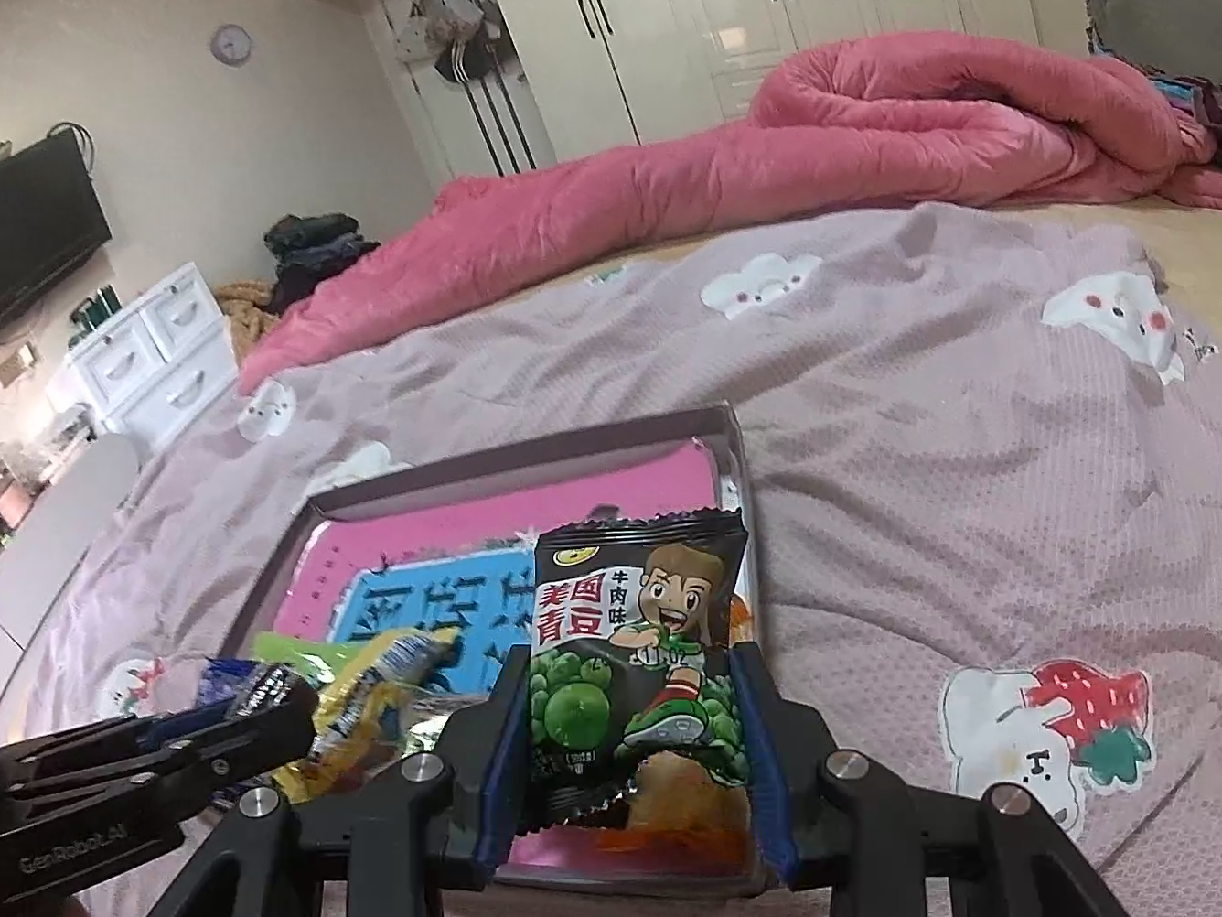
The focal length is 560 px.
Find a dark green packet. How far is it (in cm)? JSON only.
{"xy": [630, 619], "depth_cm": 11.1}
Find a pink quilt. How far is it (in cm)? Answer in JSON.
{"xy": [884, 119], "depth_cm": 62.2}
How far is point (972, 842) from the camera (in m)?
0.06
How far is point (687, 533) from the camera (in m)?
0.13
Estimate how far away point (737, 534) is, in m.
0.13
